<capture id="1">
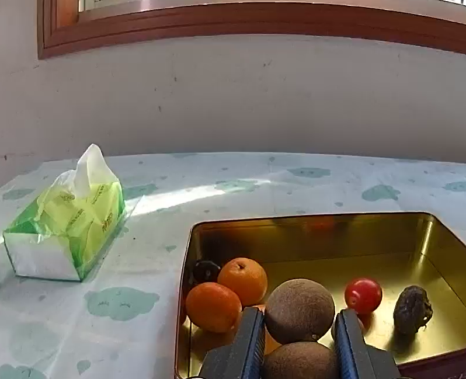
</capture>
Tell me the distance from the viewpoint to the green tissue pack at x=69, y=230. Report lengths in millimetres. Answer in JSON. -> {"value_mm": 319}
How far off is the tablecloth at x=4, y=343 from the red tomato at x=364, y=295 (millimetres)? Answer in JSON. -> {"value_mm": 307}
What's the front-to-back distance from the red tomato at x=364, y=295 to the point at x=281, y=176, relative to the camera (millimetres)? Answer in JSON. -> {"value_mm": 285}
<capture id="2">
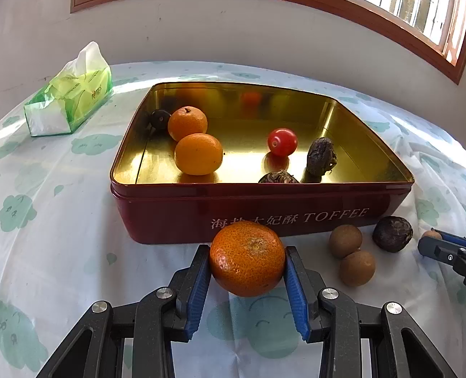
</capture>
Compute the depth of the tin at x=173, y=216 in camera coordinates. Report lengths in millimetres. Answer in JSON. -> {"value_mm": 122}
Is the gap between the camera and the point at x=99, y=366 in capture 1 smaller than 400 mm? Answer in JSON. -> {"value": true}
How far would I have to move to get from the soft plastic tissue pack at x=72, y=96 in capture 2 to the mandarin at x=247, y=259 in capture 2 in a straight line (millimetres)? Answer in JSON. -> {"value_mm": 280}
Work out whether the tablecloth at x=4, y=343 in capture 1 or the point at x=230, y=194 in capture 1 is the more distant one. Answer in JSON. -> {"value": "point at x=230, y=194 in capture 1"}
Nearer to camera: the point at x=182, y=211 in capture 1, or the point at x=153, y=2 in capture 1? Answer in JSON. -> {"value": "point at x=182, y=211 in capture 1"}
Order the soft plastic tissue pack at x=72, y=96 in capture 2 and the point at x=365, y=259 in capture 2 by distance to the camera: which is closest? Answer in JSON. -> {"value": "point at x=365, y=259 in capture 2"}
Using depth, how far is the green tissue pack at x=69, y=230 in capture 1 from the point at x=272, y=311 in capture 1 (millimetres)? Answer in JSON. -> {"value_mm": 268}
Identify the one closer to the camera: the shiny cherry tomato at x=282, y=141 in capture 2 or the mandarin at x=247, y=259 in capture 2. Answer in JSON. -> {"value": "mandarin"}
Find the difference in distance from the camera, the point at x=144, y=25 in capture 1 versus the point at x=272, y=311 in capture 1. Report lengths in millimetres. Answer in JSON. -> {"value_mm": 585}
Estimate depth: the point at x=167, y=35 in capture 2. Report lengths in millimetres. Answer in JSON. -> {"value_mm": 543}
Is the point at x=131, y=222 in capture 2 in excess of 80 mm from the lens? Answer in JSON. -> {"value": true}
